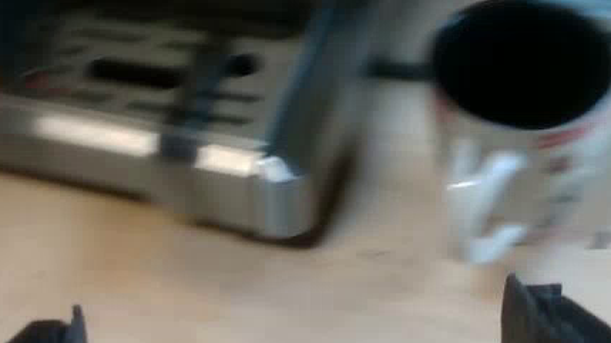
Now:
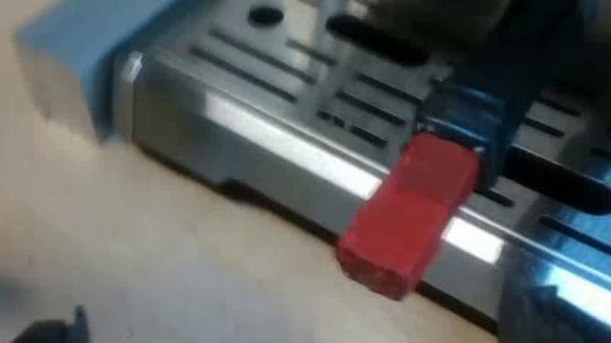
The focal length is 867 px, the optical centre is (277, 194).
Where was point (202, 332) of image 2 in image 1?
out of view
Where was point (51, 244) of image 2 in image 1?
out of view
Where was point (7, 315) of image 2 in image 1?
out of view
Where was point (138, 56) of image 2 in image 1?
out of view
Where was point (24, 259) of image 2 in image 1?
out of view
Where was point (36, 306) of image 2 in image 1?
out of view
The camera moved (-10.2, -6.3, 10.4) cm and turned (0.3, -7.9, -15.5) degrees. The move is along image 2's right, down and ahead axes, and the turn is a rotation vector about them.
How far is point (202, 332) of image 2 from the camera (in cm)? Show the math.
Match in image 1: out of view, so can't triangulate
Depth ~ 38.9 cm
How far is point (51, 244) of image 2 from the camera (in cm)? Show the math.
Match in image 1: out of view, so can't triangulate
Depth ~ 42.9 cm
